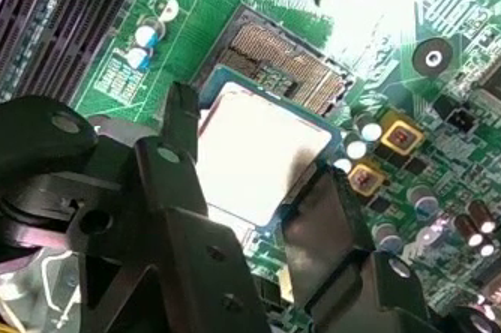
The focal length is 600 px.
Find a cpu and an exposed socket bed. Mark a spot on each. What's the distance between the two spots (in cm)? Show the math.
Cpu: at (263, 144), depth ≈ 14.9 cm
Exposed socket bed: at (288, 62), depth ≈ 17.8 cm
Offset in the image plane ≈ 2.9 cm
Depth offset = 17.8 − 14.9 = 2.9 cm
Total distance = √(offset in the image plane² + depth offset²) = √(2.9² + 2.9²) = 4.1 cm
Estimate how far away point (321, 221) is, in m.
0.144
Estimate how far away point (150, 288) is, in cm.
8.7
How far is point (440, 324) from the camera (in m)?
0.121
